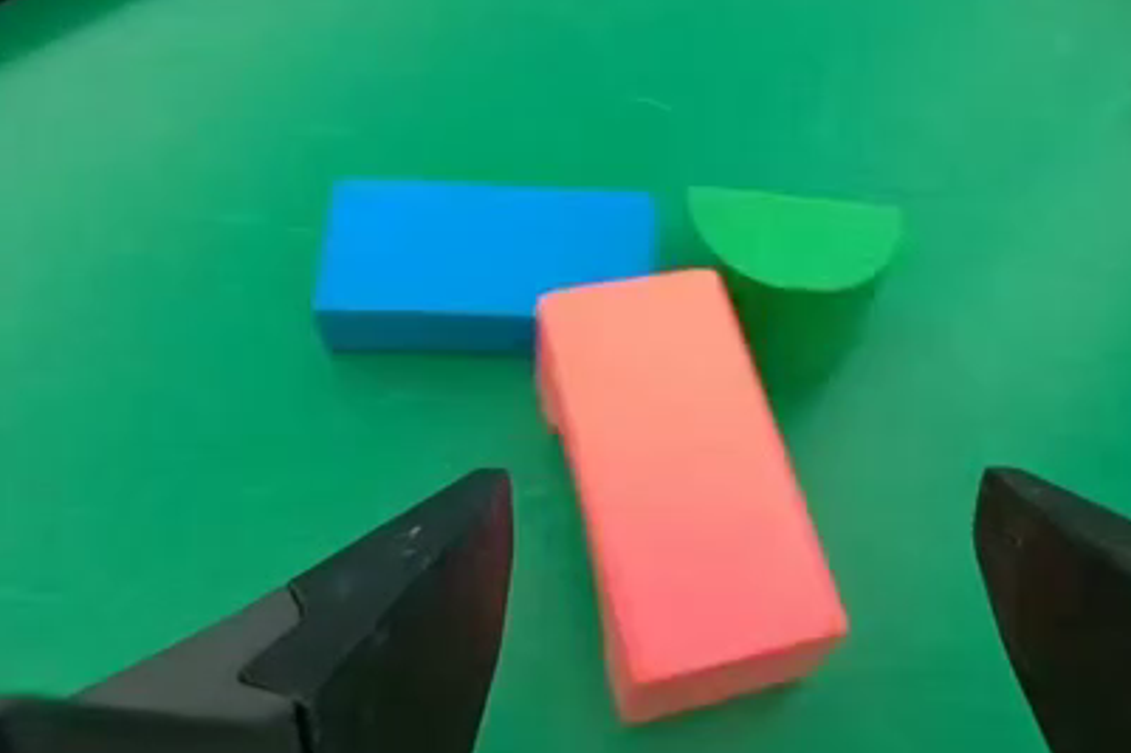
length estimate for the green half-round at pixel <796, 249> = 3.3 centimeters
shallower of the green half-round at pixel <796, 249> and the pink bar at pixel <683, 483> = the pink bar
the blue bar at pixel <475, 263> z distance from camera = 16.7 centimeters
